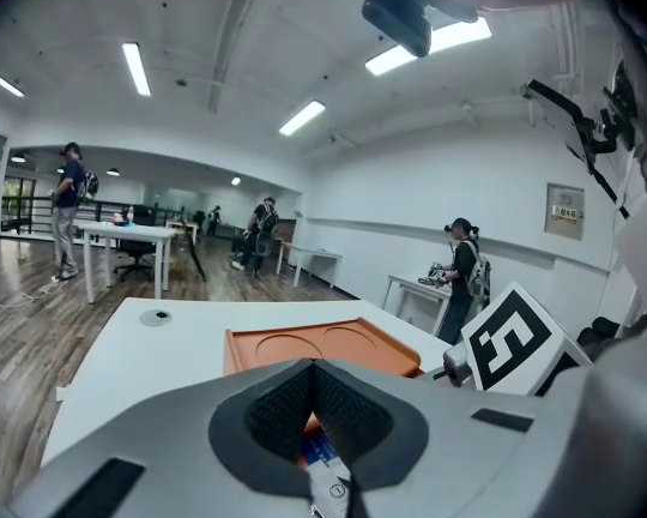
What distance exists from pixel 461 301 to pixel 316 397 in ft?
7.044

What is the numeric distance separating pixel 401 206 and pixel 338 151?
2304mm

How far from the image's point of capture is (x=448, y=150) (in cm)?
213.1

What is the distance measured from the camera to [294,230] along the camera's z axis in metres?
5.249

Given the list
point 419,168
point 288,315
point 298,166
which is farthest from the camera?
point 298,166

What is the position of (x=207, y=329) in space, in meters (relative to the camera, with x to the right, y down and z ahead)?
(-0.221, 0.133, 0.293)

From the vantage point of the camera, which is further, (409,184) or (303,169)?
(303,169)

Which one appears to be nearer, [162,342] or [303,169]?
[162,342]

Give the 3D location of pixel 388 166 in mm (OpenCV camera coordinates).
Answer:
(1151, -1633, 2947)

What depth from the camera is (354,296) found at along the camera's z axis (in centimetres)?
347.2

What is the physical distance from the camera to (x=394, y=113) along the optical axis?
238.8cm

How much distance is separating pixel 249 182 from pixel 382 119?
4.319 m

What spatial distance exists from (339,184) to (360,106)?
1660 millimetres

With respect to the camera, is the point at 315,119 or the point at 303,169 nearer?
the point at 315,119

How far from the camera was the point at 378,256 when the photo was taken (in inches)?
123.08

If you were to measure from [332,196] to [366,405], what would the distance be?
4319mm

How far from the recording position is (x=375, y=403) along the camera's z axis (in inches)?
2.46

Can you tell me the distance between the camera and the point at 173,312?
29.9cm

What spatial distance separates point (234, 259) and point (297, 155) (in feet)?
10.422

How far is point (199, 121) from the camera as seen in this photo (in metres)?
2.919

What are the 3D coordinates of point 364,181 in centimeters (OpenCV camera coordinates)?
(80.5, -149.7, 336.3)

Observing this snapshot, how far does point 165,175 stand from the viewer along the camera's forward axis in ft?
12.687

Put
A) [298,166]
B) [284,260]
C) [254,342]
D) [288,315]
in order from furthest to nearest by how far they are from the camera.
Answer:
1. [284,260]
2. [298,166]
3. [288,315]
4. [254,342]
